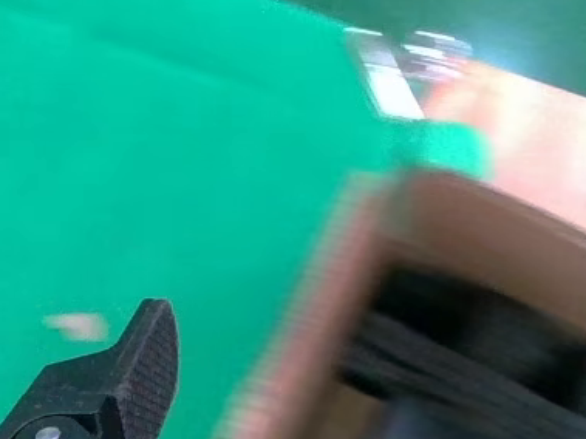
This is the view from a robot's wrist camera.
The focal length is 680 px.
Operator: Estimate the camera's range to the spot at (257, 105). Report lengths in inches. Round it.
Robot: 20 inches.
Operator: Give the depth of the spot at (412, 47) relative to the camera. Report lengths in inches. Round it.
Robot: 20 inches.
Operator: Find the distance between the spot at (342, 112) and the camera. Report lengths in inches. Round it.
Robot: 20 inches.
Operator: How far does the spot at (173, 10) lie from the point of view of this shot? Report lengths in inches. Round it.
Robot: 21 inches.
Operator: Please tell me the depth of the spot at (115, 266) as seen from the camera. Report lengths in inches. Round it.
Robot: 20 inches.
